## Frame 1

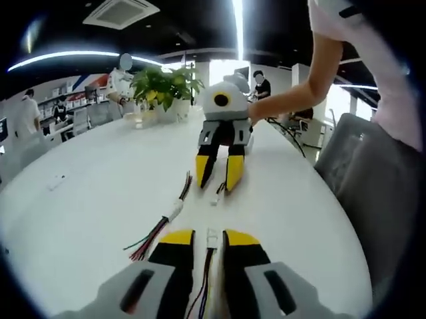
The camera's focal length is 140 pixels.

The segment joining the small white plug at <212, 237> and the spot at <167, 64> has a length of 641.2 centimeters.
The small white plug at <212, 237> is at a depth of 13.3 centimeters.
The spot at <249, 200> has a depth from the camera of 18.7 centimeters.
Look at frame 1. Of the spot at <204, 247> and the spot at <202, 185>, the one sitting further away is the spot at <202, 185>.
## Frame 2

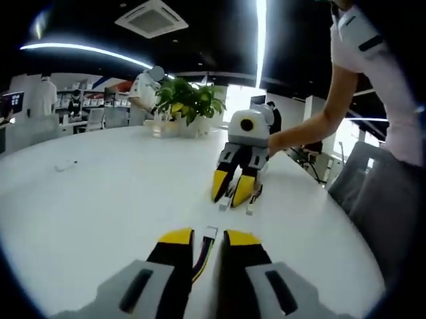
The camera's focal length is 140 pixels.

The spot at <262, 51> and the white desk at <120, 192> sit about 329.2 centimeters from each other.
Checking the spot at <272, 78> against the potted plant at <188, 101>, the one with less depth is the potted plant at <188, 101>.
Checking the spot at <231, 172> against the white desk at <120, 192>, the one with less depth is the white desk at <120, 192>.
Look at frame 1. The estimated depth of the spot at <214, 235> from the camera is 13.5 centimeters.
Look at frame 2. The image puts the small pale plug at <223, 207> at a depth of 17.3 centimeters.
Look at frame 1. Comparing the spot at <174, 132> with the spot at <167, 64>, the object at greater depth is the spot at <167, 64>.
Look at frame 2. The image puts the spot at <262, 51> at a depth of 208.1 centimeters.
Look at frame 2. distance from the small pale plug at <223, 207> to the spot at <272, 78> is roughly 515.2 centimeters
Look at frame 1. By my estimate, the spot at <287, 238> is 12.6 centimeters from the camera.
